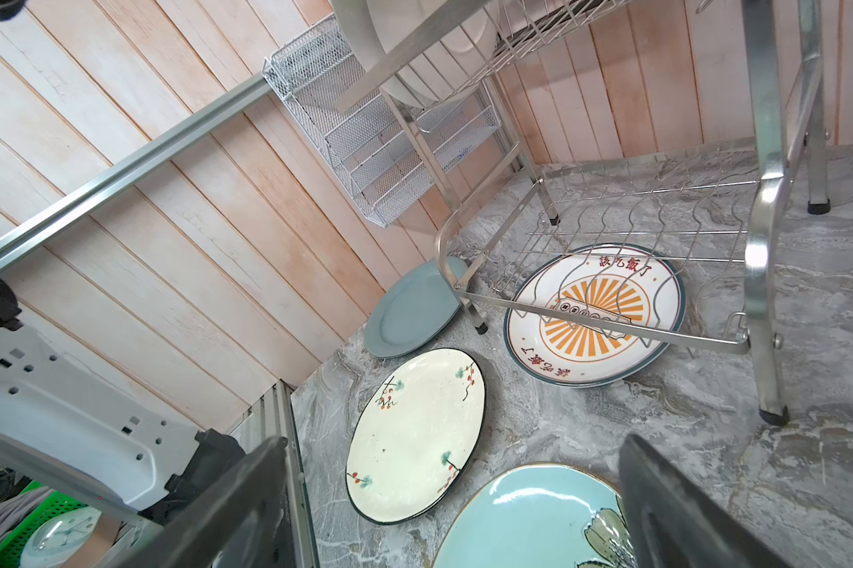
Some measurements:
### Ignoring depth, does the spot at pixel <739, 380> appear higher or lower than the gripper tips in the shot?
higher

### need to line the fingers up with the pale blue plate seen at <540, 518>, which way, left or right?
right

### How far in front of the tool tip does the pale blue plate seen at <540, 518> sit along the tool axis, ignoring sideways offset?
10.3 cm

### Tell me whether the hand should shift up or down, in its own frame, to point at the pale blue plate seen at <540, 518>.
down

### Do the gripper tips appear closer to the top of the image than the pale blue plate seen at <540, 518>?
yes

